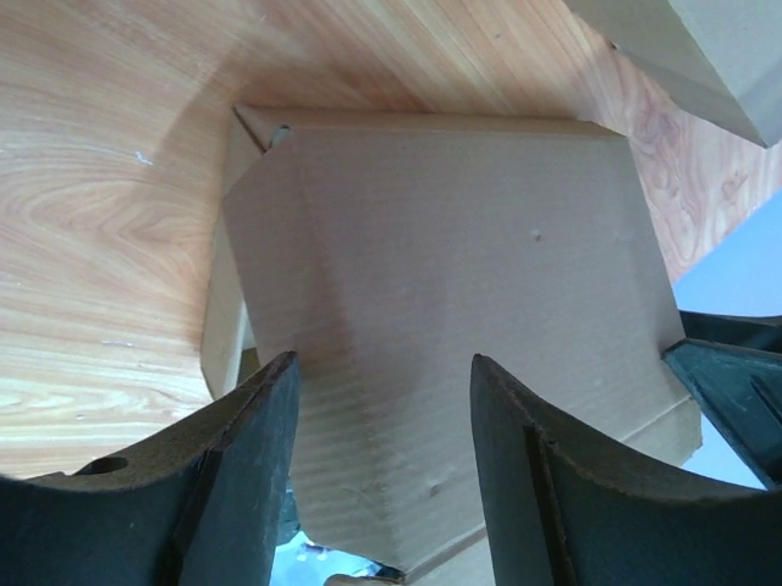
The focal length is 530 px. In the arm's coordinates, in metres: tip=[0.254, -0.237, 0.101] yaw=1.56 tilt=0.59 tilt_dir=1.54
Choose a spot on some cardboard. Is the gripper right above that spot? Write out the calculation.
Cardboard: pixel (747, 57)
Where the gripper would land: (383, 359)
Error right in the picture ≈ 0.190 m
Error up in the picture ≈ 0.026 m
Picture right, in the arm's axes = (cos(yaw), sin(yaw)) = (cos(1.56), sin(1.56)) = (0.011, 1.000)
Picture up, in the arm's axes = (-sin(yaw), cos(yaw)) = (-1.000, 0.011)
Move = error right × picture right + error up × picture up = 0.190 × (0.011, 1.000) + 0.026 × (-1.000, 0.011) = (-0.024, 0.190) m
Goal = tip + move = (0.254, -0.237) + (-0.024, 0.190) = (0.230, -0.047) m
Distance to move = √((-0.024)² + 0.190²) = 0.192 m
Lined up (within 0.02 m)? 0.192 ≥ 0.02, so no
